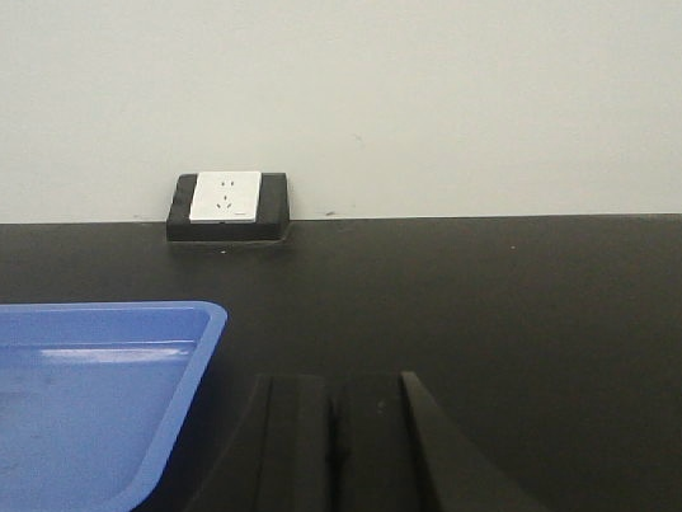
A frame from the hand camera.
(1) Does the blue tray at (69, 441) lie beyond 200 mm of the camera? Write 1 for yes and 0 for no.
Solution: 1
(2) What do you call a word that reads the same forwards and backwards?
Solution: A palindrome
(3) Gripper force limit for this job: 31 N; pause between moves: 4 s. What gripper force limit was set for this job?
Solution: 31 N
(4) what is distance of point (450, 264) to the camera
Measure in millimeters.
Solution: 646 mm
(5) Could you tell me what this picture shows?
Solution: A blue tray sits at the left of a black table, with a white power socket in a black housing near a pale wall and dark gripper fingers at the bottom.
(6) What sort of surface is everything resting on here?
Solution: A dark, flat tabletop
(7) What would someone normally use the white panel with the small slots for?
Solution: It is for plugging in electrical devices to give them power.
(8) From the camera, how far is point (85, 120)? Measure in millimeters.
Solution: 840 mm
